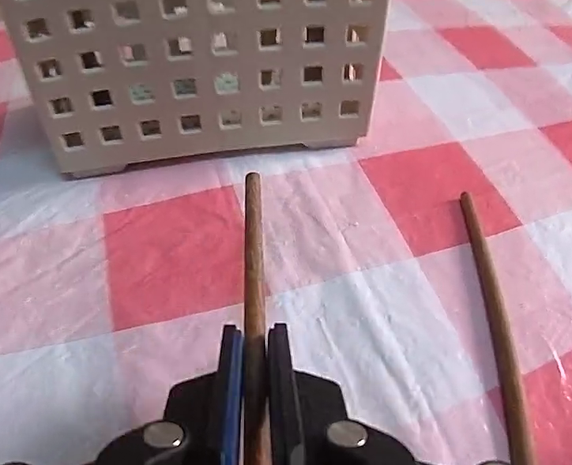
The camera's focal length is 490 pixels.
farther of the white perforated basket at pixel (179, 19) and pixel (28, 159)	pixel (28, 159)
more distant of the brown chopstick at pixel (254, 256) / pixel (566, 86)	pixel (566, 86)
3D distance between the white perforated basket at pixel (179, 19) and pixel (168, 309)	4.0 in
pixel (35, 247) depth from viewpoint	7.1 in
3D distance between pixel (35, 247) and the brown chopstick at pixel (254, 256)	3.8 in
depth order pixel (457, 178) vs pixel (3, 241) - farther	pixel (457, 178)
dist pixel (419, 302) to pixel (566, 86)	8.2 in
